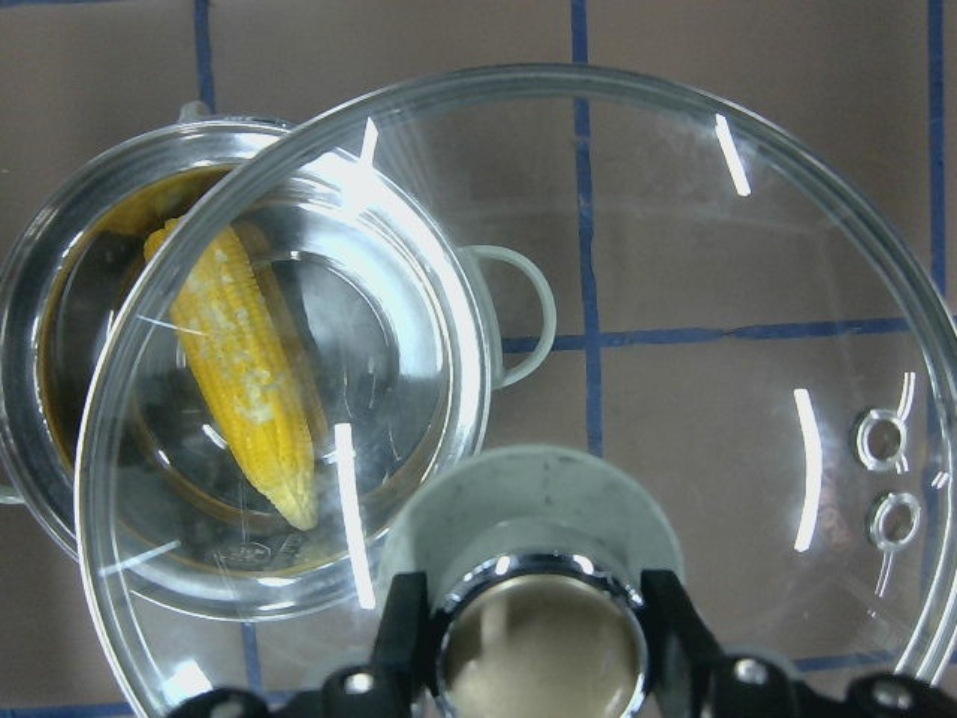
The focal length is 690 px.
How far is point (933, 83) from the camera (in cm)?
45.5
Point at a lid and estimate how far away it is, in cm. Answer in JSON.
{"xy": [752, 358], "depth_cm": 46.8}
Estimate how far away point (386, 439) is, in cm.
39.1
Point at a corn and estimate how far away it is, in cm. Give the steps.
Location: (228, 332)
Opposite edges: (207, 401), (291, 369)
Apparent span = √((291 - 207)² + (401 - 369)²) = 90 px
Actual span ≈ 4.7 cm
Depth = focal length × actual span / apparent span = 690 × 4.7 / 90 = 36.0 cm
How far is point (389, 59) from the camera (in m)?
0.444
